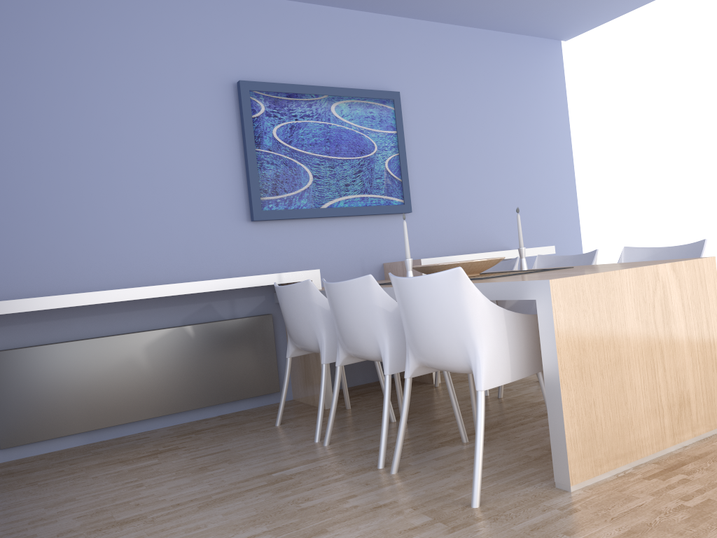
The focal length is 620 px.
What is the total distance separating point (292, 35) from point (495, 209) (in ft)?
6.98

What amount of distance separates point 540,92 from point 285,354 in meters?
3.29

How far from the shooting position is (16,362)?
3.24 m

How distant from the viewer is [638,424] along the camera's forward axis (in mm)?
2284

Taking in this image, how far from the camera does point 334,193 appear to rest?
14.0 ft

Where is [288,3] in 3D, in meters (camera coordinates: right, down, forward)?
(-0.48, -1.82, 4.25)

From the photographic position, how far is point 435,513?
2025 mm

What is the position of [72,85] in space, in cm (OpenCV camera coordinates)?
(-162, -104, 353)

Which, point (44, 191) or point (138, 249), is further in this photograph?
point (138, 249)

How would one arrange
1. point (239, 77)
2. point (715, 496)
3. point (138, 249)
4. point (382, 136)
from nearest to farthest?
point (715, 496) → point (138, 249) → point (239, 77) → point (382, 136)

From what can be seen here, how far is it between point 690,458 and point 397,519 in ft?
3.73

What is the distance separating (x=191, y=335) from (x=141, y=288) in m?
0.60

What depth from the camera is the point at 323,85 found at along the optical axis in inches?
172

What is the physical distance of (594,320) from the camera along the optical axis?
7.18ft

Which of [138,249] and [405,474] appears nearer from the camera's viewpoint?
[405,474]

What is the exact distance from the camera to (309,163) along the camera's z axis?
4.20 m

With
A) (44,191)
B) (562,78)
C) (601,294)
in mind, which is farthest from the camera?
(562,78)

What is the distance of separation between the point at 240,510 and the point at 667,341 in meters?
1.73

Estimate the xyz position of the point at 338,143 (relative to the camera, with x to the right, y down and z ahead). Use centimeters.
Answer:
(-14, -87, 432)

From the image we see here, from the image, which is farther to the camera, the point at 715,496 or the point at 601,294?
the point at 601,294

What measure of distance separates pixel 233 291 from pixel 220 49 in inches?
61.1

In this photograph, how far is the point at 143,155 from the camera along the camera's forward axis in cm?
370

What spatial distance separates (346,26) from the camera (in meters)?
4.49
